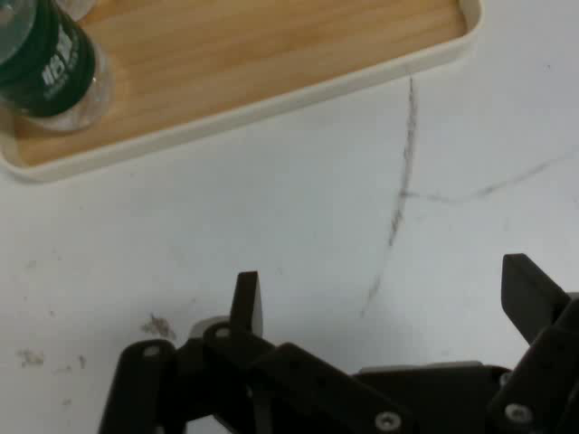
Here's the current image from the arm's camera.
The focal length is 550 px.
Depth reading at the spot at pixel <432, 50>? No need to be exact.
14 inches
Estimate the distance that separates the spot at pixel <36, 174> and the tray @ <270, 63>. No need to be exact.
7 inches
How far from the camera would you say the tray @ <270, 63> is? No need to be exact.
14 inches
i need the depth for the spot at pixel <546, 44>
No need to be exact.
14 inches
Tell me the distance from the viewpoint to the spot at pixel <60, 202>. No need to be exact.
14 inches
